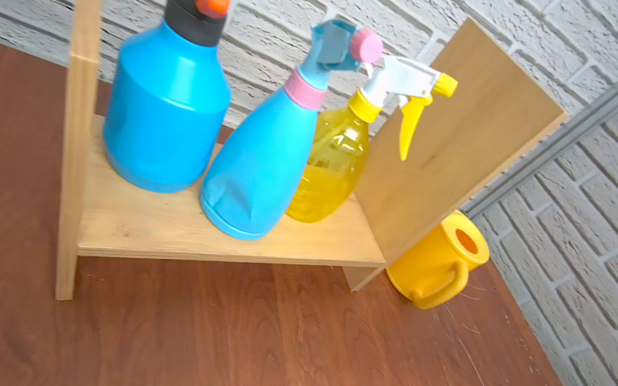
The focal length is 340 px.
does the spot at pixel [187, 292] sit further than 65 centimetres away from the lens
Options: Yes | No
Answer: No
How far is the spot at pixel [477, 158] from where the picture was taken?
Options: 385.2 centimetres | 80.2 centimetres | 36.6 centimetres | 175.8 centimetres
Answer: 36.6 centimetres
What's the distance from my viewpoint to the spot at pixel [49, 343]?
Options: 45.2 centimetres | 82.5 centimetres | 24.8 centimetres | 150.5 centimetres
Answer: 24.8 centimetres
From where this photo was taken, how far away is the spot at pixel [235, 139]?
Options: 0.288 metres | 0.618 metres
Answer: 0.288 metres
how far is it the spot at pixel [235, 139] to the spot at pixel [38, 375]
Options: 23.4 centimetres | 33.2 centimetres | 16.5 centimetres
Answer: 23.4 centimetres
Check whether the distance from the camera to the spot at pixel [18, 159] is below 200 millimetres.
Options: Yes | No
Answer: No
